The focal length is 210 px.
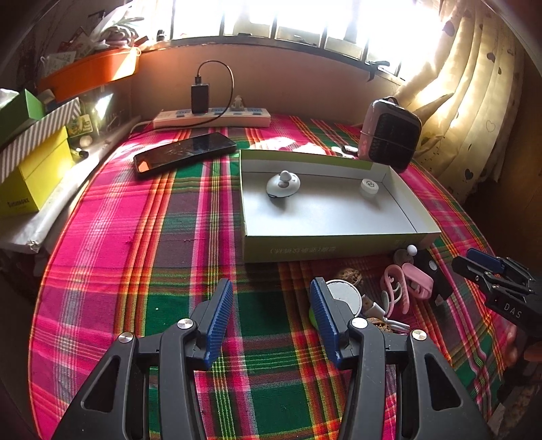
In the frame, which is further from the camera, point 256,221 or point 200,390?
point 256,221

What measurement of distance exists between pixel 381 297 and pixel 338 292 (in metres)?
0.065

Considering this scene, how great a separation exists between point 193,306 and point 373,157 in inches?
14.42

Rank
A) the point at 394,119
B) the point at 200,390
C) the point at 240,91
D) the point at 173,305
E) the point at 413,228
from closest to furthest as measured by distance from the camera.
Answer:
the point at 200,390 < the point at 173,305 < the point at 413,228 < the point at 394,119 < the point at 240,91

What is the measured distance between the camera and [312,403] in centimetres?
10.6

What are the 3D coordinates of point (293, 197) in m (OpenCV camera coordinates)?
(0.027, -0.039, 0.248)

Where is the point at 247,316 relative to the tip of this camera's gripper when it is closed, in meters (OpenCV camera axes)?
(-0.017, 0.031, 0.018)

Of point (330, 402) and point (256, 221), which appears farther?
point (256, 221)

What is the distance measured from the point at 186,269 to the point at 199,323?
3.94 inches

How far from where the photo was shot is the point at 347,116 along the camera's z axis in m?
0.551

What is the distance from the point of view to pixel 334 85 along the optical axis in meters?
0.479

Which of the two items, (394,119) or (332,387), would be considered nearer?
(332,387)

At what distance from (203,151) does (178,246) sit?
169 mm

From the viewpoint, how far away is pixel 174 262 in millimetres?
169

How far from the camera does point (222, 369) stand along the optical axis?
0.118 metres

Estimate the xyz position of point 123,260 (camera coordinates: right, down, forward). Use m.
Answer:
(-0.139, 0.029, 0.160)

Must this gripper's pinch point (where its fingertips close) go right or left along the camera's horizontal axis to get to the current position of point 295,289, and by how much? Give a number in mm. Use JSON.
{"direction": "right", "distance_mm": 21}

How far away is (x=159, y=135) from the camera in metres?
0.347

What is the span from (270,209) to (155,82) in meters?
0.524

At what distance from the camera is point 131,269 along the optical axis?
15.6 cm

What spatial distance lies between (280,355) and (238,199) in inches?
6.66

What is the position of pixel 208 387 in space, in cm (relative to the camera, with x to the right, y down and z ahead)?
(-4.2, 10.6, 10.7)

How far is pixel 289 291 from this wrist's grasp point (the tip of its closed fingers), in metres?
0.044

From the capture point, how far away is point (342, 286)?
0.139 m

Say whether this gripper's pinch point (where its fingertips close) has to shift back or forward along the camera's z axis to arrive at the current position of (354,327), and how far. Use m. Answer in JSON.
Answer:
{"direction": "back", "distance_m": 0.058}

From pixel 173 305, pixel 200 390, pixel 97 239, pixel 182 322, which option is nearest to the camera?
pixel 182 322

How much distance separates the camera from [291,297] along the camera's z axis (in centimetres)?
16.4
